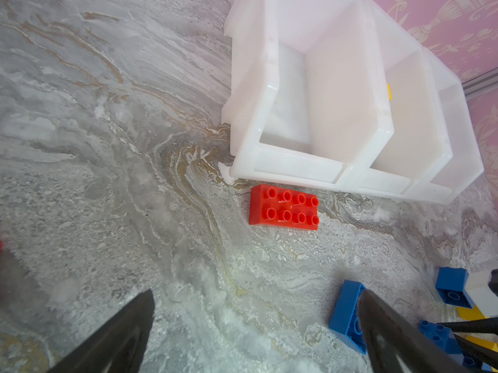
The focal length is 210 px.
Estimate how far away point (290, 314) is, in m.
0.188
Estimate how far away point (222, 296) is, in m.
0.162
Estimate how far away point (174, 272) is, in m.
0.149
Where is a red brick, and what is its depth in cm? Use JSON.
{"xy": [284, 207], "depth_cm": 18.8}
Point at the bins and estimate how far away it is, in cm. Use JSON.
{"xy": [286, 163], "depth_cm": 16.9}
